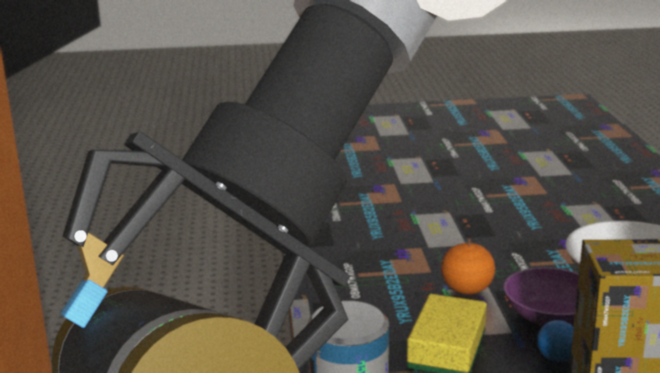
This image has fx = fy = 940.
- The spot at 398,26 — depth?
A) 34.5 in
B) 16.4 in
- B
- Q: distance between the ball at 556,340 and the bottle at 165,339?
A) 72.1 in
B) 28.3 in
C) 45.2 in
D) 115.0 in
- B
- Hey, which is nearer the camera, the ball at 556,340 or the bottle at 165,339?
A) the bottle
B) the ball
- A
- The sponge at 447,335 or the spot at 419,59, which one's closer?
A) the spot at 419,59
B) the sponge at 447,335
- B
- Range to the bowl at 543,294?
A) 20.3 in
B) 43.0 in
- B
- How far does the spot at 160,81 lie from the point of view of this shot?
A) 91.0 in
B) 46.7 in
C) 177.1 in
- C
